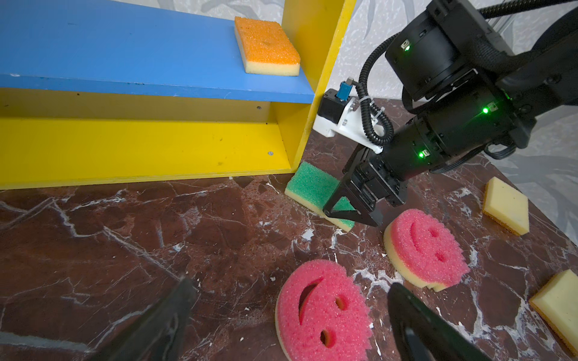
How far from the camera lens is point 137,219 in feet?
0.86

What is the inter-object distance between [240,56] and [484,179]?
1.945 ft

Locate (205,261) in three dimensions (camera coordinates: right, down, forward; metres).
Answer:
(-0.102, 0.094, 0.250)

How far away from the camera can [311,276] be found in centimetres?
22.8

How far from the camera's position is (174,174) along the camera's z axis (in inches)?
11.86

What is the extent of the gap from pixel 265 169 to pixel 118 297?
232 mm

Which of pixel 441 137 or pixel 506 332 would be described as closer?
pixel 441 137

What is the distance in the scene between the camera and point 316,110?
27.2 cm

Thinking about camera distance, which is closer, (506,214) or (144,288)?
(144,288)

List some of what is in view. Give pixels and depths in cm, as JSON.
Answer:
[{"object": "pink sponge", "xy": [322, 312], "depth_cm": 21.0}]

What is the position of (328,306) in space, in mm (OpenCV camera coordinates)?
(43, 125, 214)

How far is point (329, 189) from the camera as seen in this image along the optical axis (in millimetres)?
336

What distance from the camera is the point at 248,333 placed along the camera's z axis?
0.712 feet

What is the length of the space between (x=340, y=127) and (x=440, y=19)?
121 millimetres

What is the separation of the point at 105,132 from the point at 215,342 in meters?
0.33

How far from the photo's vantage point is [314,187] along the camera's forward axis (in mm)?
331

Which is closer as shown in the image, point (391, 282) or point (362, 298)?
point (362, 298)

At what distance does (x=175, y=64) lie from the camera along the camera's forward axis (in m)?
0.23
